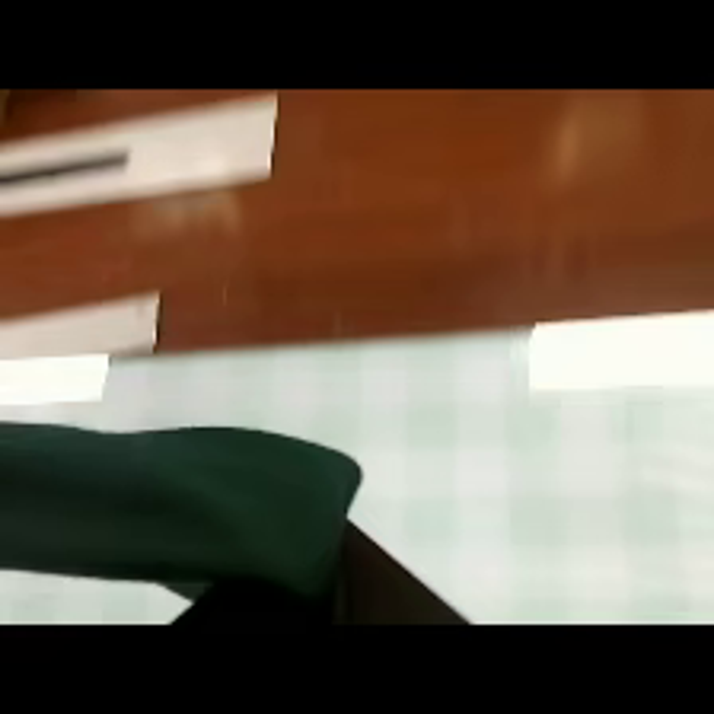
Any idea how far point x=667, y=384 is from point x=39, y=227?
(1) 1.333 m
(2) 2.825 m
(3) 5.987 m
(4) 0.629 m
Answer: 4
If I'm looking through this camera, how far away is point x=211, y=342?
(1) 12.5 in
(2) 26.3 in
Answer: 2
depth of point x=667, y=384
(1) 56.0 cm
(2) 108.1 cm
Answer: 1
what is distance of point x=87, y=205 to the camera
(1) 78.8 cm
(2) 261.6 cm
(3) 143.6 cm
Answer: 1
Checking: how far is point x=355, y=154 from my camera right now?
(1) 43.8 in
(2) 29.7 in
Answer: 2
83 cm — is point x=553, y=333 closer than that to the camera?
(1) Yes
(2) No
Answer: 1
